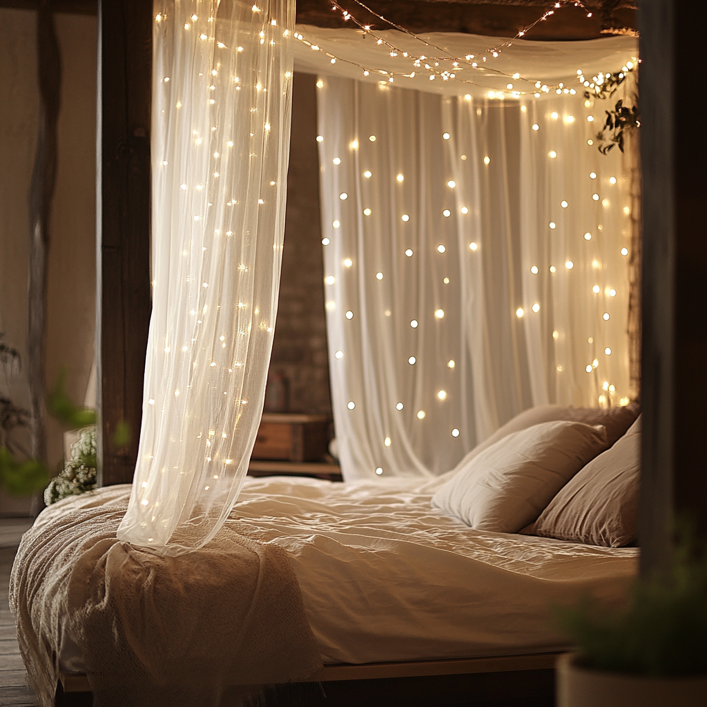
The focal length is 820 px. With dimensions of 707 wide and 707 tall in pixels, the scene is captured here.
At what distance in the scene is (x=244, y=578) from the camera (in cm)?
203

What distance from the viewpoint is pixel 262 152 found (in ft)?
7.69

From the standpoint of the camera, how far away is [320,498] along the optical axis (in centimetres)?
327

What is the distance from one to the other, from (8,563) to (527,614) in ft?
10.8

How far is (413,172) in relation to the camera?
167 inches

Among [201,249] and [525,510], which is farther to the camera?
[525,510]

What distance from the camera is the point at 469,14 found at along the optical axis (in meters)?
3.59

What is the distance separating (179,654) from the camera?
193 centimetres

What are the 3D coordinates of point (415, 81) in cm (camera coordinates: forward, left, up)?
(363, -28, 120)

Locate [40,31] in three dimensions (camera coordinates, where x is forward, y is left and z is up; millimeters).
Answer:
(5629, 2143, 2205)

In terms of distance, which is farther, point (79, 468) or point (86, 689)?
point (79, 468)

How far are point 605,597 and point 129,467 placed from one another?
2.04 meters

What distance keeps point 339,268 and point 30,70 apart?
9.79 feet

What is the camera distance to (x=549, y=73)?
3.52 metres

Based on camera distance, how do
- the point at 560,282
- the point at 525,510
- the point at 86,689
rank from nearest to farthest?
the point at 86,689
the point at 525,510
the point at 560,282

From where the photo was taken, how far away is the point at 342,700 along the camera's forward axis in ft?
6.79

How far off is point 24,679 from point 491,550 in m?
1.55

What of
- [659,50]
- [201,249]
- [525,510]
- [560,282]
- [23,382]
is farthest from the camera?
[23,382]

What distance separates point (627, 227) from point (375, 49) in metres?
1.53

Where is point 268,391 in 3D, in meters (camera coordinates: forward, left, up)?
(6.32, 0.66, -0.29)

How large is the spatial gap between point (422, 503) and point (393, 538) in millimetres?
857

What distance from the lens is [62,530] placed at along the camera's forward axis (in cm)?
242
